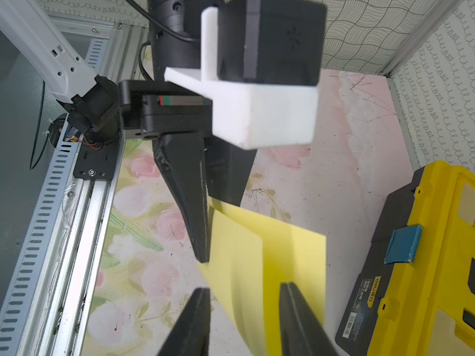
How far past the fingertips, in the pointing direction, is the paper at column 244, row 275? A rough figure will do. Answer: 21 mm
